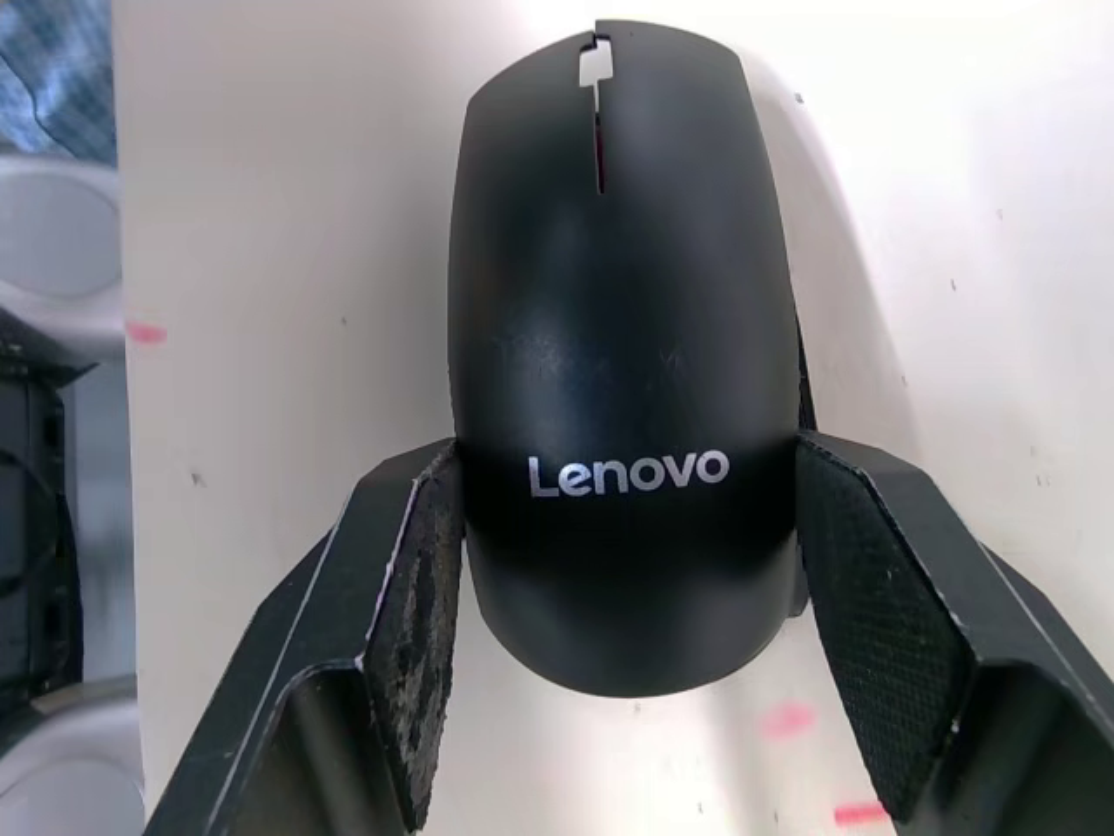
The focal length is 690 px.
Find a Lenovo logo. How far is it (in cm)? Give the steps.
Location: (578, 479)
Edge pixels: (530, 477), (728, 470)
Span in pixels = sqrt((728 - 530)^2 + (477 - 470)^2) = 198 px
True span: about 2.6 cm
Distance from the camera = focal length * true span / span in pixels = 690 * 2.6 / 198 = 9.1 cm
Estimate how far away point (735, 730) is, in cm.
12.8
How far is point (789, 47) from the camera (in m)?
0.146
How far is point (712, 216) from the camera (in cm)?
9.9
